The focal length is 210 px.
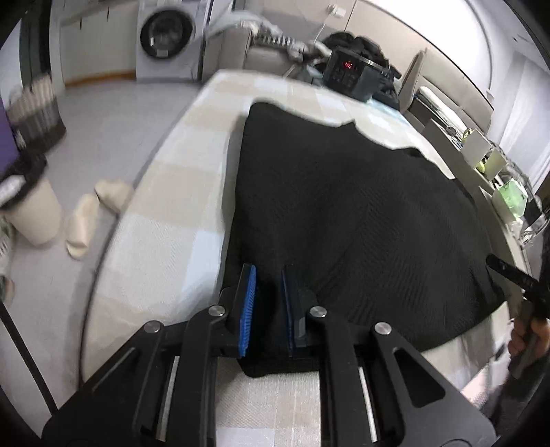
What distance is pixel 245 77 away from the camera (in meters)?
0.468

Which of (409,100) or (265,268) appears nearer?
(265,268)

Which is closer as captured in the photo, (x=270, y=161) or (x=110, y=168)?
(x=270, y=161)

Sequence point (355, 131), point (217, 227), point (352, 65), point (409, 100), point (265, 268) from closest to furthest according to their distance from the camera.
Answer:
point (265, 268), point (217, 227), point (355, 131), point (352, 65), point (409, 100)

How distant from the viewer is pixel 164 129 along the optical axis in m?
1.107

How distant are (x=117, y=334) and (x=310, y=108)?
49.9 cm

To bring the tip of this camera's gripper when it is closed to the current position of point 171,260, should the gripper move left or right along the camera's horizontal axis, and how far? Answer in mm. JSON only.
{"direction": "left", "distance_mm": 84}

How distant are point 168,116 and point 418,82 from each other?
2787 millimetres

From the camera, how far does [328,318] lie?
7.3cm

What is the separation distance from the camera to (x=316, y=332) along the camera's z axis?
7.1cm

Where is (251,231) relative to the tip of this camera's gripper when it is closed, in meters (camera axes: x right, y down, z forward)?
(-0.015, -0.025, 0.038)

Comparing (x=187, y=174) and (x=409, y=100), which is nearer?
(x=187, y=174)

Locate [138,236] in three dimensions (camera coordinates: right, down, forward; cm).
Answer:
(-12.2, 1.6, 17.1)

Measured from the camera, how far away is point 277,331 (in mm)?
126

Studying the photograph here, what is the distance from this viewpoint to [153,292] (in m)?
0.146

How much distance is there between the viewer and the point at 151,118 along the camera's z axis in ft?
3.800

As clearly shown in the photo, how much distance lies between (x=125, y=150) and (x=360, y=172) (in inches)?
46.79

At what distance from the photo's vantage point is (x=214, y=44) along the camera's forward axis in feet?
3.733

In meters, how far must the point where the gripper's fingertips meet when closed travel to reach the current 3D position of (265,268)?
0.020

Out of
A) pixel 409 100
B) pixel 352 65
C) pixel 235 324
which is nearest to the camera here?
pixel 235 324

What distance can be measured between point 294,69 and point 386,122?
1.077 metres

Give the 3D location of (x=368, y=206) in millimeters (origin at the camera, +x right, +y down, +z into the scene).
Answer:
(111, -14, 222)

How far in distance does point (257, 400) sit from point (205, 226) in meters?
0.159

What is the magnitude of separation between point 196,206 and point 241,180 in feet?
0.177

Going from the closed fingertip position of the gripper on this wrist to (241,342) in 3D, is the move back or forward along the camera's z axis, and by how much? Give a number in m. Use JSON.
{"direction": "back", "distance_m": 0.065}

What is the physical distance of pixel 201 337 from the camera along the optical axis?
62mm

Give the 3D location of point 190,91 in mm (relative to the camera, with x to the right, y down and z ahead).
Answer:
(-664, -1071, 1466)
